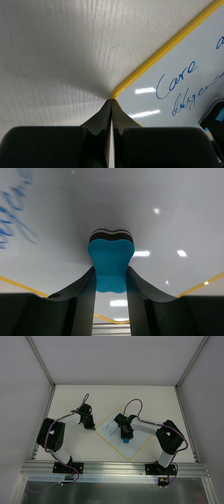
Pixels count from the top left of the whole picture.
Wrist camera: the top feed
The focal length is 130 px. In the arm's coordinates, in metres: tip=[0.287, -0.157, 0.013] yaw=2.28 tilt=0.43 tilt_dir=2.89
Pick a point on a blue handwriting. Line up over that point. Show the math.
Blue handwriting: at (184, 99)
Going straight down, the gripper lands at: (106, 102)
Offset right in the image ≈ 0.125 m
Offset up in the image ≈ -0.029 m (as if seen from straight overhead; perspective puts the point's pixel above the landing spot)
Image right, in the arm's axes = (cos(yaw), sin(yaw)) = (cos(2.28), sin(2.28)) = (-0.651, 0.759)
Image up, in the arm's axes = (-sin(yaw), cos(yaw)) = (-0.759, -0.651)
Move = offset right · image right + offset up · image up = 0.125 · (-0.651, 0.759) + (-0.029) · (-0.759, -0.651) = (-0.059, 0.114) m
New position = tip + move = (0.287, -0.157) + (-0.059, 0.114) = (0.228, -0.043) m
Distance to move = √((-0.059)² + 0.114²) = 0.128 m
Already lined up (within 0.02 m)? 0.128 ≥ 0.02, so no
